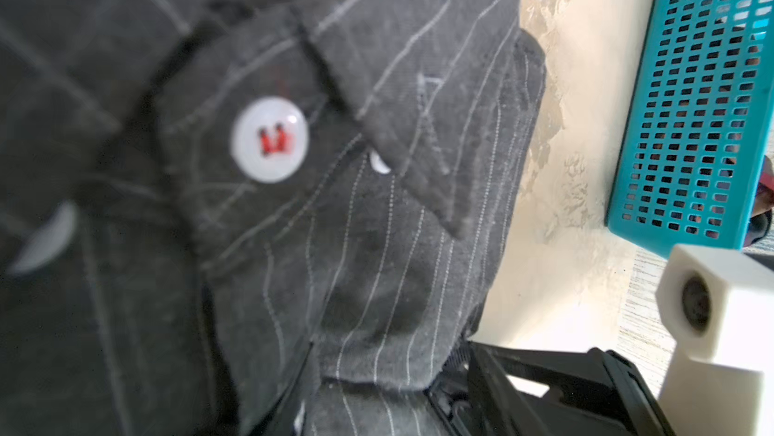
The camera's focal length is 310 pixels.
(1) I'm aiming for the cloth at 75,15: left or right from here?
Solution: left
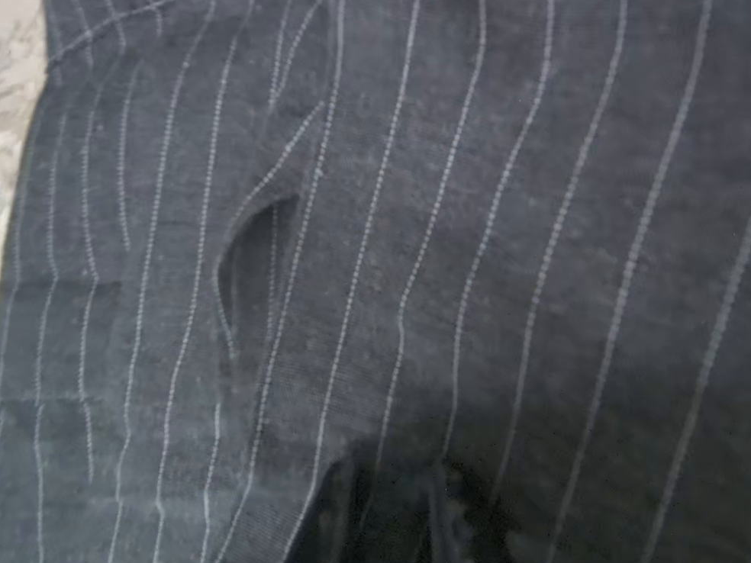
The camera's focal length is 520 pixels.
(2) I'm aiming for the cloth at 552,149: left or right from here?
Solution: right
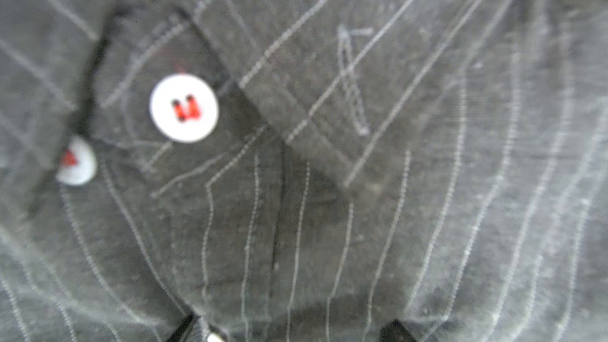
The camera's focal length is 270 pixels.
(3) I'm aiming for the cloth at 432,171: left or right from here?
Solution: right
